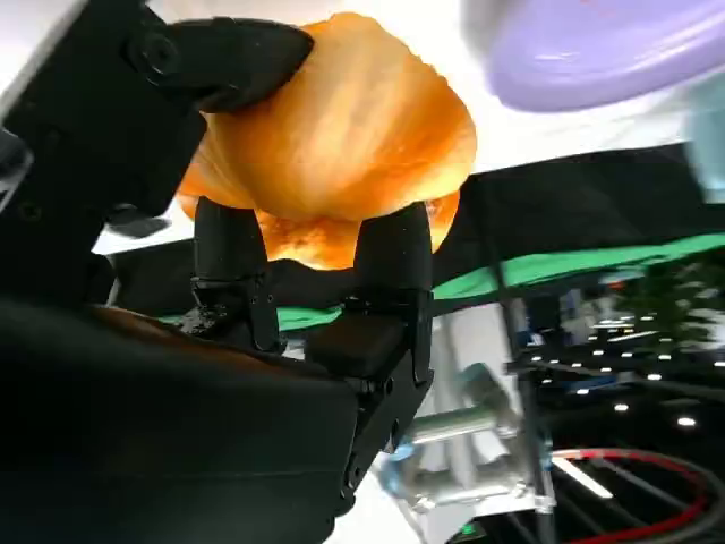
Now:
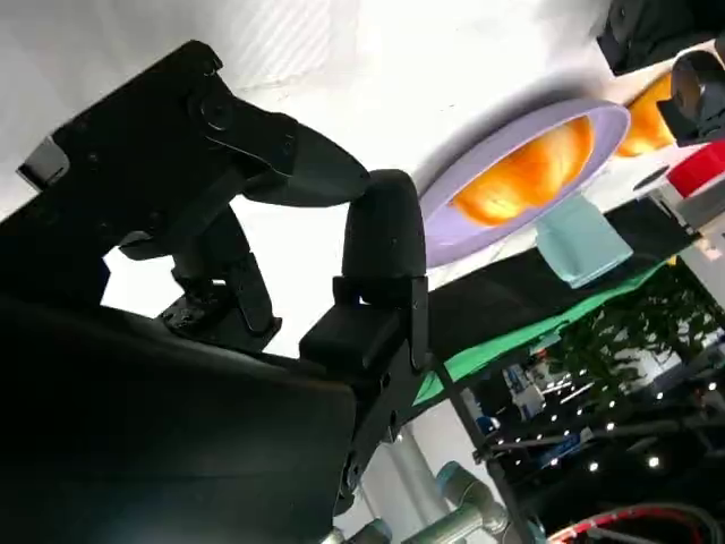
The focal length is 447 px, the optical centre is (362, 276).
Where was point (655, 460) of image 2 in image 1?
[687, 420]
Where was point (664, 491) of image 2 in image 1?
[684, 450]
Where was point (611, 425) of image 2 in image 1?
[656, 376]
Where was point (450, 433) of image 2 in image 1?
[488, 337]
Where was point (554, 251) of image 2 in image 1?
[710, 142]
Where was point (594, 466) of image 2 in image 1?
[620, 407]
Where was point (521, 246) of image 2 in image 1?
[654, 137]
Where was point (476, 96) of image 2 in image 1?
out of view
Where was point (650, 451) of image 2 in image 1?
[685, 411]
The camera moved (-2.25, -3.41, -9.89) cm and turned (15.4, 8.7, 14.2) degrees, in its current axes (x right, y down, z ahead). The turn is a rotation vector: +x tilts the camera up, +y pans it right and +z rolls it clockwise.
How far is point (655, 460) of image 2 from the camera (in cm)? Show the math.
Match in image 1: (687, 420)
Lens distortion: small
Without the rotation = (687, 420) rotated by (-15.4, -8.7, -14.2) degrees = (658, 463)
Parallax in x = 658 - 655 = 3 px, too small to triangulate
Depth ~ 428.5 cm
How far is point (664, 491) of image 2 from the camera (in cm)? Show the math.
Match in image 1: (684, 450)
Lens distortion: small
Without the rotation = (684, 450) rotated by (-15.4, -8.7, -14.2) degrees = (668, 495)
Parallax in x = 668 - 664 = 4 px, too small to triangulate
Depth ~ 421.1 cm
